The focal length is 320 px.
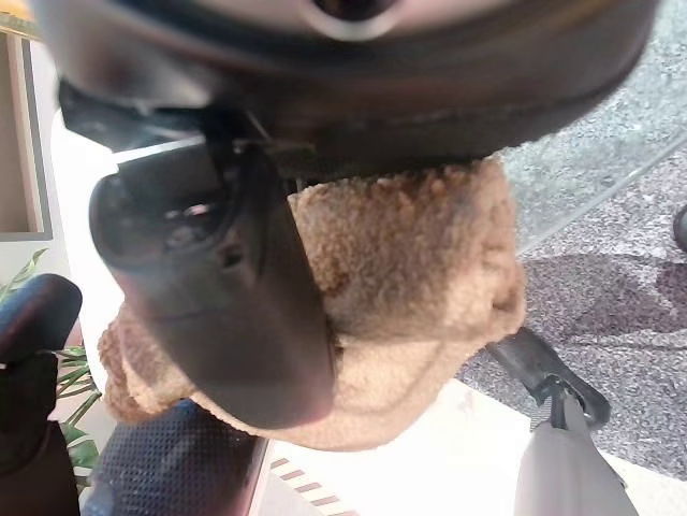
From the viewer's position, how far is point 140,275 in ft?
0.176

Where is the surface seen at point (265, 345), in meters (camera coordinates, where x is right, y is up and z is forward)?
(-0.017, -0.017, 0.071)

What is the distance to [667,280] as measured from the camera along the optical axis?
1.343 feet

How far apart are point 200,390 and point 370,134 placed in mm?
68

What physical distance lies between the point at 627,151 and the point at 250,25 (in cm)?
53.9

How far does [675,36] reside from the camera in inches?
14.38

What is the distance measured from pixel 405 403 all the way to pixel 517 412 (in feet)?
1.796

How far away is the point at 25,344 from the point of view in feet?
0.395

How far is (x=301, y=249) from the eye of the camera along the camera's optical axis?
0.232 feet

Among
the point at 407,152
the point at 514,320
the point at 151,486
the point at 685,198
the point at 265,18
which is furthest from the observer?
the point at 685,198

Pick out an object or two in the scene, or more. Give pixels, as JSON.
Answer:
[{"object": "wad", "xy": [408, 290]}]

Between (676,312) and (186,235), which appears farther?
(676,312)

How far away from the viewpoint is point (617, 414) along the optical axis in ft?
1.496

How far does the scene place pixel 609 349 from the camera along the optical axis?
45.4cm

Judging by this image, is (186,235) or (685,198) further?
(685,198)

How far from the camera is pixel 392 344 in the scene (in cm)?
8.5

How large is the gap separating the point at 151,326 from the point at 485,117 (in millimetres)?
71

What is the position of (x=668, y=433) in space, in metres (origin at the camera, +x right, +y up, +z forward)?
(0.434, -0.221, 0.424)
